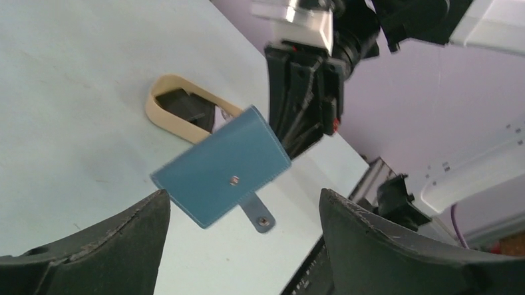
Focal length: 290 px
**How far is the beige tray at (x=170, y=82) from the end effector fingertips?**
0.413 meters

